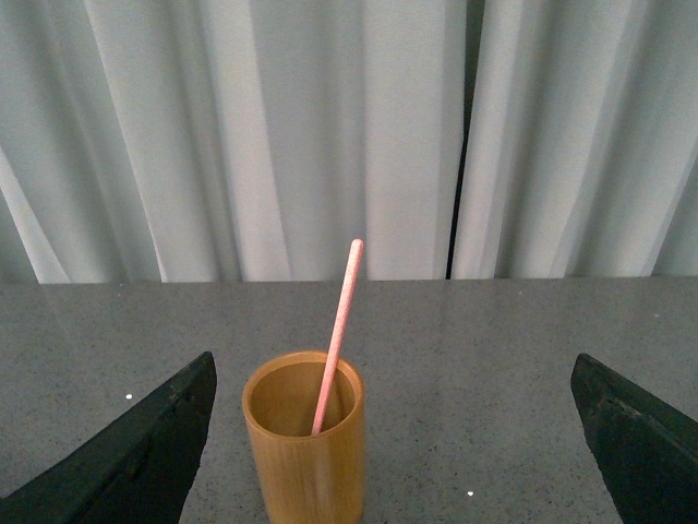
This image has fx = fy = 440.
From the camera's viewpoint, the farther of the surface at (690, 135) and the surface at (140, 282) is the surface at (140, 282).
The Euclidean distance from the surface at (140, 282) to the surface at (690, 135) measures 799 mm.
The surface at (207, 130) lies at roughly 592 mm from the camera.
